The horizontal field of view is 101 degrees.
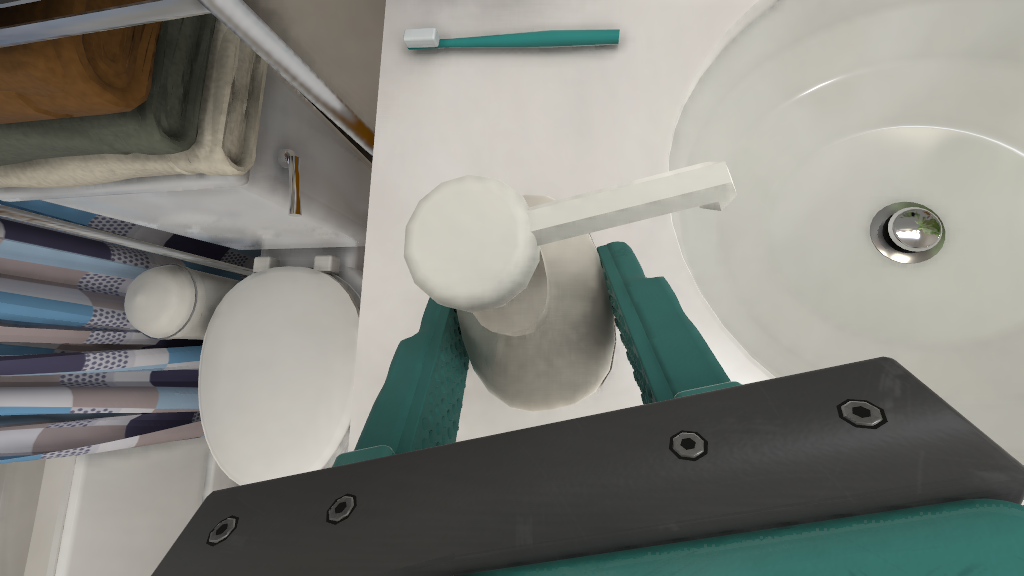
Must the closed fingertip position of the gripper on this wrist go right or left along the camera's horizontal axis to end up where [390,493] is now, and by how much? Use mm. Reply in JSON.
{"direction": "left", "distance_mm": 25}

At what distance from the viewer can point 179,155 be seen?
1.458ft

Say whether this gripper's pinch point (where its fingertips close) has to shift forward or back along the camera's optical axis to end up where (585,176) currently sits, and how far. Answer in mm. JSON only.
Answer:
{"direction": "forward", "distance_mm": 135}

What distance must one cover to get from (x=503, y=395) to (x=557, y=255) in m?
0.04

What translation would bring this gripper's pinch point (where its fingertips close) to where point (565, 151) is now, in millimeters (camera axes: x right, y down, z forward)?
(30, -94, 141)

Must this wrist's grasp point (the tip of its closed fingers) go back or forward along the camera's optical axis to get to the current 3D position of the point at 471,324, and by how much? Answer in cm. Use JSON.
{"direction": "back", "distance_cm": 3.0}

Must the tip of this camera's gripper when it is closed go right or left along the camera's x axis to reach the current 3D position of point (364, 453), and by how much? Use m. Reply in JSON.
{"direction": "left", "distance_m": 0.037}

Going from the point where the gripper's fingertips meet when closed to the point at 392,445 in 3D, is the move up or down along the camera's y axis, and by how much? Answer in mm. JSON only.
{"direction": "down", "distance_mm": 33}

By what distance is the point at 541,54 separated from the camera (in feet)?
1.01

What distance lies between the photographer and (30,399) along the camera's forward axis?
29.59 inches

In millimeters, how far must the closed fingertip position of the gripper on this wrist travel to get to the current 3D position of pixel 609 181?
160

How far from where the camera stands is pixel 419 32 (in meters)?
0.32

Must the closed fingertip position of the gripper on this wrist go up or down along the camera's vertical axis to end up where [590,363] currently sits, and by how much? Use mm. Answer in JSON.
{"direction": "down", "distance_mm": 21}

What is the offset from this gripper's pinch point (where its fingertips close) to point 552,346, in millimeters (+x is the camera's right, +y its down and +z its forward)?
(3, 15, -40)

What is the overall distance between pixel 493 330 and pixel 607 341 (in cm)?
4.3

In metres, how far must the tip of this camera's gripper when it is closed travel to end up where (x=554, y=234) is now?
0.08

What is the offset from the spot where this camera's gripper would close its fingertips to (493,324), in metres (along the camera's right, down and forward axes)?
(-0.012, 0.008, -0.055)

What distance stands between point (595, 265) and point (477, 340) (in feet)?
0.14

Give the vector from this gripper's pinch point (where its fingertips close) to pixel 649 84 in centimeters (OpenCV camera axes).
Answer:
(8.6, -13.9, 13.6)

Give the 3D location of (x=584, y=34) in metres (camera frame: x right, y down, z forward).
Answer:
(0.050, -0.175, 0.294)
